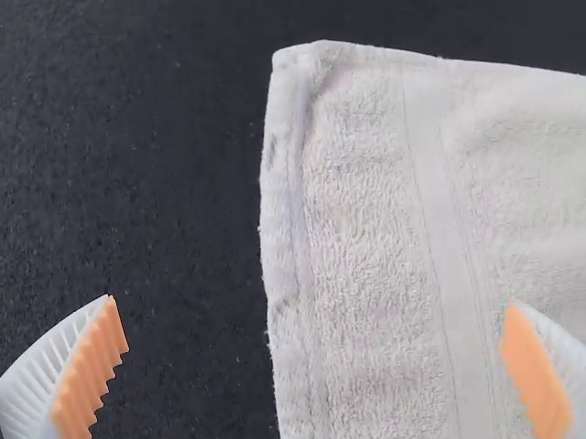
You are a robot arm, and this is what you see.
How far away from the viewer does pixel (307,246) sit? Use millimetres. 204
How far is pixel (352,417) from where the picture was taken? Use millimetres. 178
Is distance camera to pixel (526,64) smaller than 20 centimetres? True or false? False
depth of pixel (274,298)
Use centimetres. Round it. 19
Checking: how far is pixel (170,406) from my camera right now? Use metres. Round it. 0.17
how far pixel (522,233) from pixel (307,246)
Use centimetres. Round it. 10
